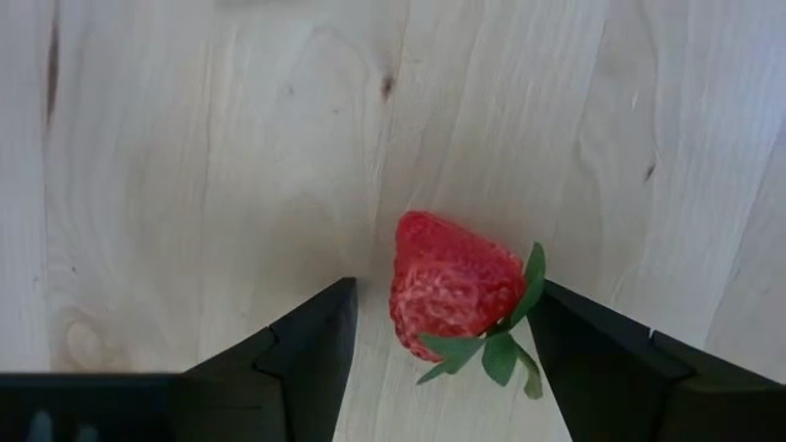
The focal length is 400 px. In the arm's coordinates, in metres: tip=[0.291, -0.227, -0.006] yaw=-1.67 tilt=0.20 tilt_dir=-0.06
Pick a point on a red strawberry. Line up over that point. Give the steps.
Red strawberry: at (448, 301)
Spot straight below the gripper: (433, 294)
Error right in the picture ≈ 0.001 m
Error up in the picture ≈ 0.007 m
Picture right, in the arm's axes = (cos(yaw), sin(yaw)) = (cos(-1.67), sin(-1.67)) = (-0.099, -0.995)
Picture up, in the arm's axes = (-sin(yaw), cos(yaw)) = (0.995, -0.099)
Move = error right × picture right + error up × picture up = 0.001 × (-0.099, -0.995) + 0.007 × (0.995, -0.099) = (0.007, -0.002) m
New position = tip + move = (0.291, -0.227) + (0.007, -0.002) = (0.298, -0.229) m
Distance to move = √(0.007² + (-0.002)²) = 0.007 m
Lined up before moving (within 0.02 m)? 0.007 < 0.02, so yes
